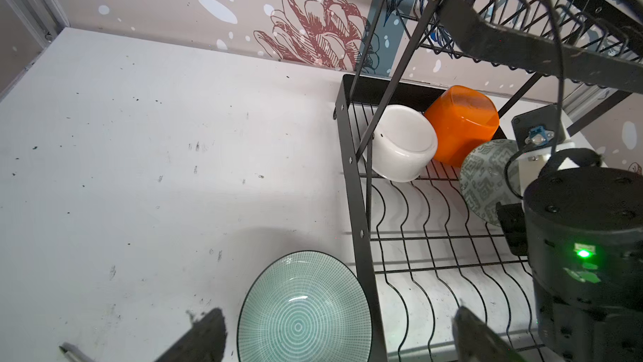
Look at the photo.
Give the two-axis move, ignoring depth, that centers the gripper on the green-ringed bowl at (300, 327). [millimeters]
Needs 33 mm left and 129 mm down to point at the green-ringed bowl at (300, 327).

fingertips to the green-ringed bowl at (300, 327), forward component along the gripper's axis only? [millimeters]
83 mm forward.

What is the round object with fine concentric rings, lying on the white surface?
A bowl

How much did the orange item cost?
I can't tell its price from the photo.

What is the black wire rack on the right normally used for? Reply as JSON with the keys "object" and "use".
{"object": "black wire rack", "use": "holding and drying dishes"}

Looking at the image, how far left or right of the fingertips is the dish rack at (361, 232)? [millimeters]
Around 29 mm right.

